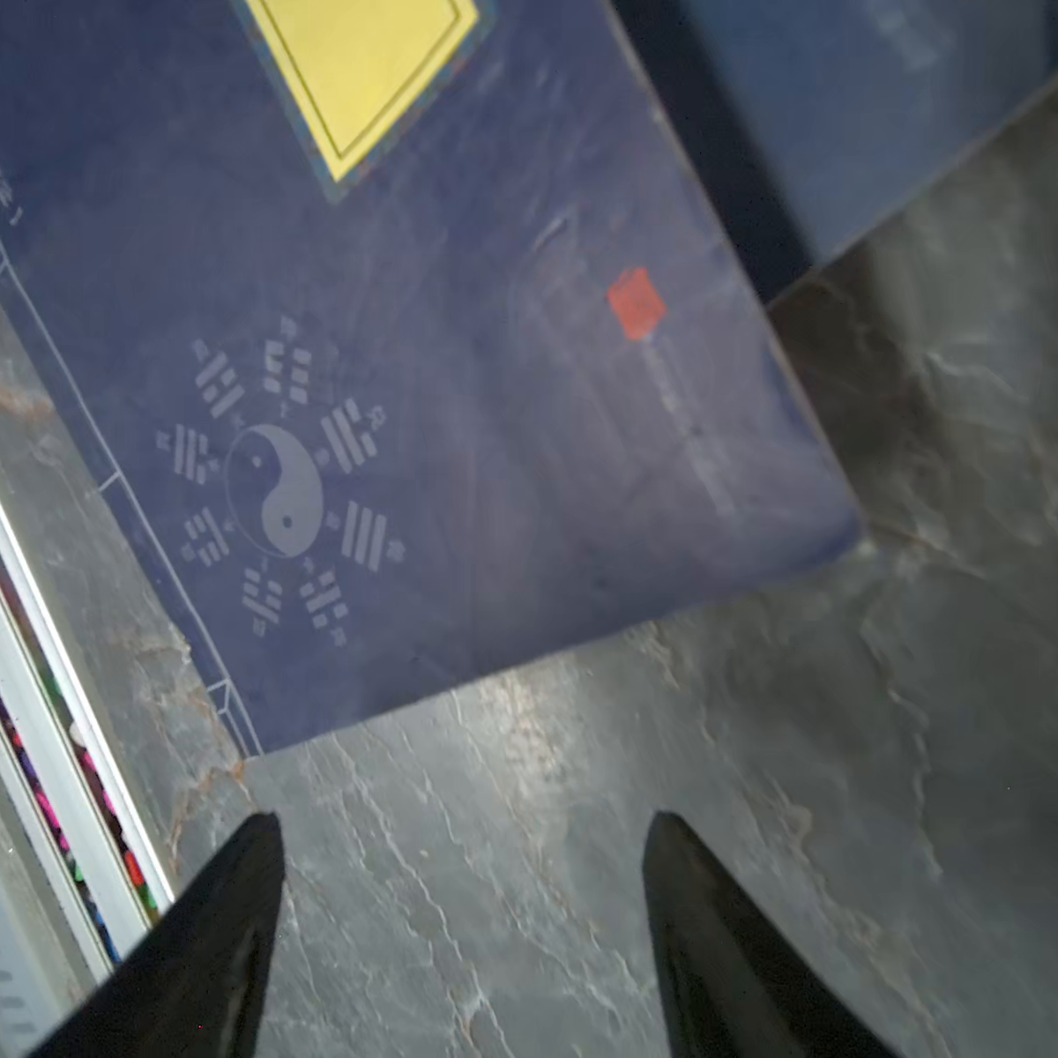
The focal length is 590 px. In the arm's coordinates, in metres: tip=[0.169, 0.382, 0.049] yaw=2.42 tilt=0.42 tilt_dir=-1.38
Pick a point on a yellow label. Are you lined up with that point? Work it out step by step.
Yellow label: at (358, 53)
Going straight down, the gripper lands at: (511, 717)
Gap right in the picture ≈ -0.018 m
Gap up in the picture ≈ 0.112 m
Picture right, in the arm's axes = (cos(yaw), sin(yaw)) = (cos(2.42), sin(2.42)) = (-0.751, 0.661)
Picture up, in the arm's axes = (-sin(yaw), cos(yaw)) = (-0.661, -0.751)
Move = gap right × picture right + gap up × picture up = -0.018 × (-0.751, 0.661) + 0.112 × (-0.661, -0.751) = (-0.061, -0.096) m
New position = tip + move = (0.169, 0.382) + (-0.061, -0.096) = (0.108, 0.286) m
Distance to move = √((-0.061)² + (-0.096)²) = 0.114 m
Lined up (within 0.02 m)? 0.114 ≥ 0.02, so no
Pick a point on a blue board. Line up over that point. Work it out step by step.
Blue board: at (423, 391)
Going straight down, the gripper lands at: (511, 717)
Gap right in the picture ≈ -0.007 m
Gap up in the picture ≈ 0.067 m
Picture right, in the arm's axes = (cos(yaw), sin(yaw)) = (cos(2.42), sin(2.42)) = (-0.751, 0.661)
Picture up, in the arm's axes = (-sin(yaw), cos(yaw)) = (-0.661, -0.751)
Move = gap right × picture right + gap up × picture up = -0.007 × (-0.751, 0.661) + 0.067 × (-0.661, -0.751) = (-0.039, -0.055) m
New position = tip + move = (0.169, 0.382) + (-0.039, -0.055) = (0.130, 0.327) m
Distance to move = √((-0.039)² + (-0.055)²) = 0.067 m
Already lined up (within 0.02 m)? 0.067 ≥ 0.02, so no
